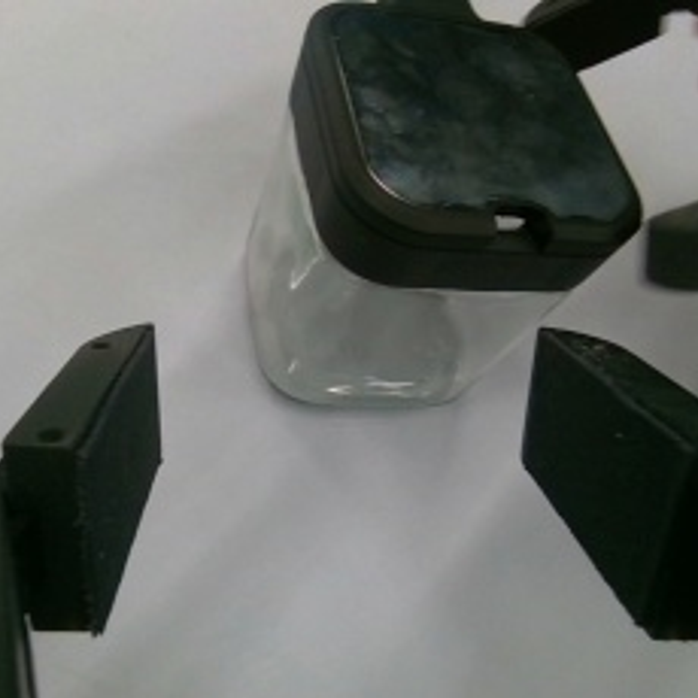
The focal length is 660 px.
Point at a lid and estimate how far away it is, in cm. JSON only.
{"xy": [474, 192], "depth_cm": 13.5}
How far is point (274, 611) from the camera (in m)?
0.169
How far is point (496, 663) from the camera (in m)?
0.175
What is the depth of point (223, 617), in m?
0.165
